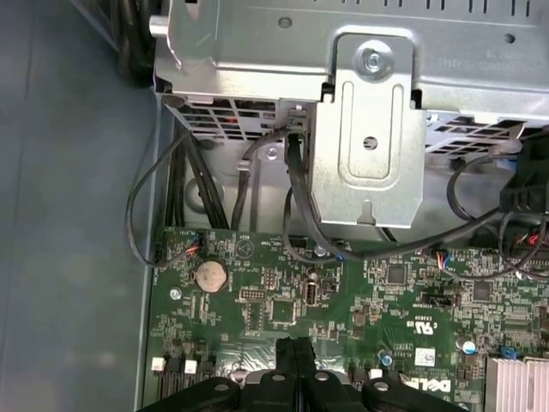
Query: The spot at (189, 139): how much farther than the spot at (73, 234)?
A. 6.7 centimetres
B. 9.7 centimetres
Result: B
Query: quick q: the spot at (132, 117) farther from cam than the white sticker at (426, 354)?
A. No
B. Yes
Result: A
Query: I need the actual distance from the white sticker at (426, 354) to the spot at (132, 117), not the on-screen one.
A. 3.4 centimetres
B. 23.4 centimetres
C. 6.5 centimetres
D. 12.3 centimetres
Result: B
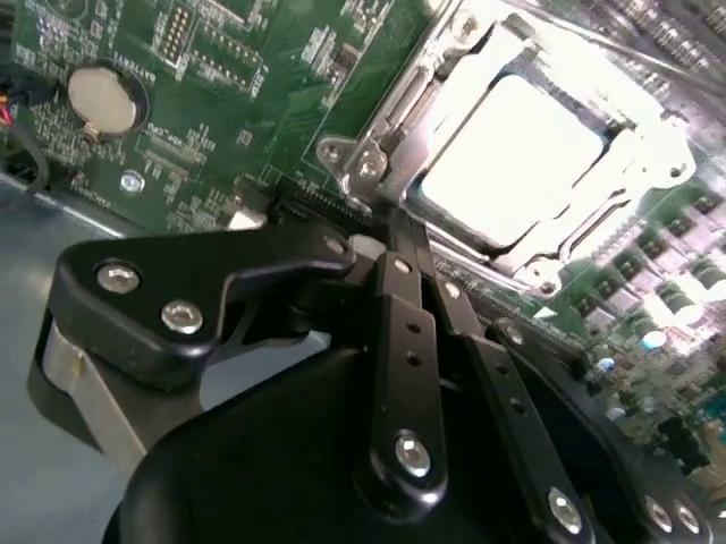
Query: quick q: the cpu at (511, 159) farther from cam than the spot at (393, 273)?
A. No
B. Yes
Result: B
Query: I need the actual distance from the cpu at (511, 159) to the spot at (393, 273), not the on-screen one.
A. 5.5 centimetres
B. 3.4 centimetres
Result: A
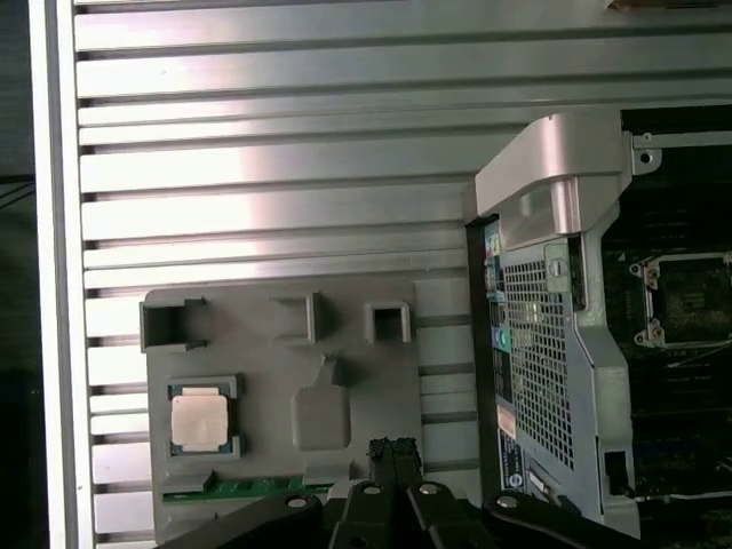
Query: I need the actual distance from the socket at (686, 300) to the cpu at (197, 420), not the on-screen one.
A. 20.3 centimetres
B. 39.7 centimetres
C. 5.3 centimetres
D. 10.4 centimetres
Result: B
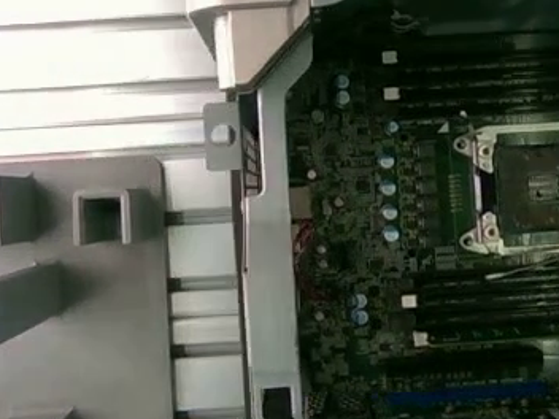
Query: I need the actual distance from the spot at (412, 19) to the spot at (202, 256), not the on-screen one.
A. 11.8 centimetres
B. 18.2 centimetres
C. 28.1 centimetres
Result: B
